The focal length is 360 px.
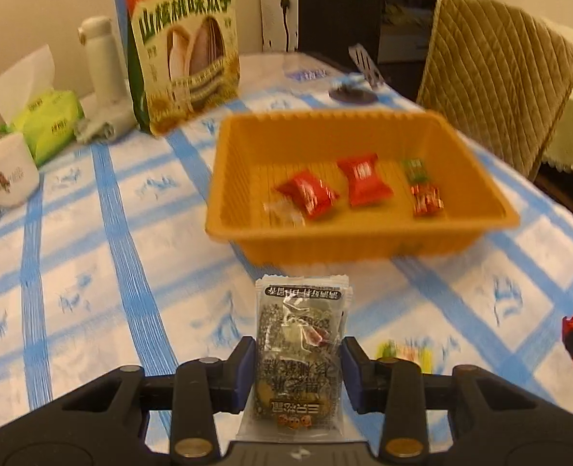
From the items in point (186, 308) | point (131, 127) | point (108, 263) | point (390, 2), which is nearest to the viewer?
point (186, 308)

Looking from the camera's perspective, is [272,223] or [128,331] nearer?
[128,331]

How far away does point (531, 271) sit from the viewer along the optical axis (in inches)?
12.26

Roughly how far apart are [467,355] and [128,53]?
52.6 centimetres

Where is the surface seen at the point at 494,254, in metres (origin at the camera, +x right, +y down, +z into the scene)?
(0.216, 0.019, 0.329)

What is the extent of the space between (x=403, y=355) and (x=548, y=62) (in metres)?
0.799

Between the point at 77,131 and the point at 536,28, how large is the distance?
990 millimetres

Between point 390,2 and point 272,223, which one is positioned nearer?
point 272,223

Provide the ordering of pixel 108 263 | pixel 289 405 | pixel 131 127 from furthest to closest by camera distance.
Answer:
1. pixel 131 127
2. pixel 108 263
3. pixel 289 405

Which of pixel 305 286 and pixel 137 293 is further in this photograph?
pixel 137 293

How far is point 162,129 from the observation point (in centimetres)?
51.2

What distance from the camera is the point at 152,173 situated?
17.39 inches

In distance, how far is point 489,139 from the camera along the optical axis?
32.50 inches

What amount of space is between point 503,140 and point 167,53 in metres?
0.801

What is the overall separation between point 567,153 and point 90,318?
6.756ft

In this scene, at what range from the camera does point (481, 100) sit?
0.801m

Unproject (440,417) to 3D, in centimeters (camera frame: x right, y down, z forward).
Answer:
(11.0, 13.2, 21.7)

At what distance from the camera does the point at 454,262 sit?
0.322 metres

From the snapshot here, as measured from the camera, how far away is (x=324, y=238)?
0.288 meters

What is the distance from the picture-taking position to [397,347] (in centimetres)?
25.2

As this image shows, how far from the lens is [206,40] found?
0.483 meters

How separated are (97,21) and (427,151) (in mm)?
621

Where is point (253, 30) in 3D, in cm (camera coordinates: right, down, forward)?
(-12.4, -72.9, 114.4)
